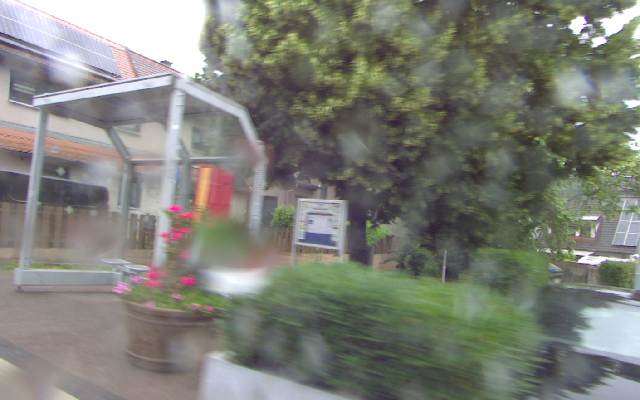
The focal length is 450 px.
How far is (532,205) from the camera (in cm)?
1037

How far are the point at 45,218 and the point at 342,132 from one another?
756 cm

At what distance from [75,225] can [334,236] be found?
680cm

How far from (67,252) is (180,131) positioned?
24.5 ft

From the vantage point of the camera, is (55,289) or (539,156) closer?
(55,289)

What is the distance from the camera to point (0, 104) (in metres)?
13.2

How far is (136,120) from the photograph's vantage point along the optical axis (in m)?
6.43

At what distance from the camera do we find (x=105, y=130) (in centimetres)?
690

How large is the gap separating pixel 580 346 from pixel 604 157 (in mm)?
5464

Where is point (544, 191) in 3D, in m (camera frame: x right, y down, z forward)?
(5.02, -0.17, 9.99)

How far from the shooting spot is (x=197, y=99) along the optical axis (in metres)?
4.85

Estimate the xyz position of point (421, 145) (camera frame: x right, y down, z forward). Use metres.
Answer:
(1.58, -0.80, 7.04)

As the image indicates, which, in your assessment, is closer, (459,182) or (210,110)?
(210,110)

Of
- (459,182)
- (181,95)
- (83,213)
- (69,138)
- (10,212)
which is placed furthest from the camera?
(69,138)

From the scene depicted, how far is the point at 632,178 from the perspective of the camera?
24364 millimetres

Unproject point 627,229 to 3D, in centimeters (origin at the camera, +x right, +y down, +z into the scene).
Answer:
(3120, 293, 4500)

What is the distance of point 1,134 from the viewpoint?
1295cm

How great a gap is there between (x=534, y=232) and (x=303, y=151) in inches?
1096

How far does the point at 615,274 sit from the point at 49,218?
84.4 ft

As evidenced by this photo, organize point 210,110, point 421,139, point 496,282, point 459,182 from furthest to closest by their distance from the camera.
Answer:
point 459,182
point 496,282
point 421,139
point 210,110

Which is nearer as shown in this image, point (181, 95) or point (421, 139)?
point (181, 95)

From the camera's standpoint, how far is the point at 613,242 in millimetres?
44813

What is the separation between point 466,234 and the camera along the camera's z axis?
28.8 ft
